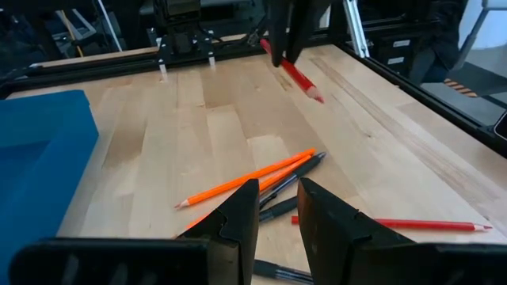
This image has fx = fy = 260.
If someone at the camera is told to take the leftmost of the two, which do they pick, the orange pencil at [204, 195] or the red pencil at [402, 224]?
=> the orange pencil
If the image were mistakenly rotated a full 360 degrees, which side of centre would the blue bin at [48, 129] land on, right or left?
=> left
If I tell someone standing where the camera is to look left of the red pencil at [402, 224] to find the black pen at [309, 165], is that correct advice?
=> yes
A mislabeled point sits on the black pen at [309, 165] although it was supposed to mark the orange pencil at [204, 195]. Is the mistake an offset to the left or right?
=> right
